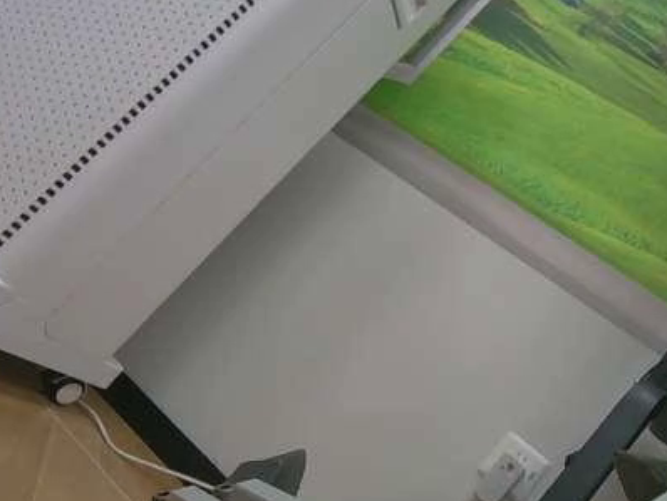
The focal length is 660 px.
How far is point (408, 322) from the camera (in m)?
1.187
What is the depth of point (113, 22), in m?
0.861
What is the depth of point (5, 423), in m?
0.822
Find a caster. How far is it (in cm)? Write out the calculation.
Pixel: (62, 391)
Opposite edges: (43, 382), (83, 398)
Size in pixels = √((83 - 43)² + (398 - 382)²) = 43 px
Real size ≈ 6.3 cm
Depth = focal length × real size / size in pixels = 660 × 6.3 / 43 = 96.7 cm
